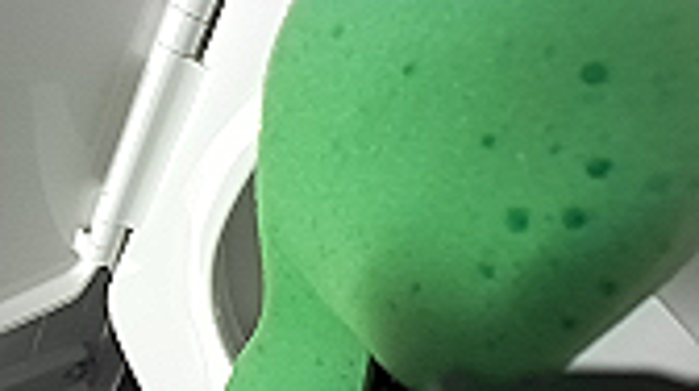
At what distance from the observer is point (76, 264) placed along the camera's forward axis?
278 mm

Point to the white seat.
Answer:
(168,314)

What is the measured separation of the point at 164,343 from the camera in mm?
271

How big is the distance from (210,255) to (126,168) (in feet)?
0.26

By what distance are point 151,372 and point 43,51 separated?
0.756 feet

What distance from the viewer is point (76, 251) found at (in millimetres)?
272

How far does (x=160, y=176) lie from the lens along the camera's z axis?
246 millimetres

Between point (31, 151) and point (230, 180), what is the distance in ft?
0.40

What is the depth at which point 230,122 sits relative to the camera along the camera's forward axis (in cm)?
22.2

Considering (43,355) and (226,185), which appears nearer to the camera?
(226,185)

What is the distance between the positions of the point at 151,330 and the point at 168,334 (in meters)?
0.02

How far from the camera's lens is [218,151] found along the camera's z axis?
0.743 ft

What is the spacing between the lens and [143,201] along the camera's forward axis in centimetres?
25.2

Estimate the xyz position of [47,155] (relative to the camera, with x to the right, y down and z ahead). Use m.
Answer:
(-0.182, -0.027, 0.225)

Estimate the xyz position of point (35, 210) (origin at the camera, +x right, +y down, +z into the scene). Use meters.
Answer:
(-0.202, 0.007, 0.239)

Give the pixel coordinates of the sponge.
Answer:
[468,189]

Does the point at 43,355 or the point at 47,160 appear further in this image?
the point at 43,355

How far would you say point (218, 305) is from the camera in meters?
0.26
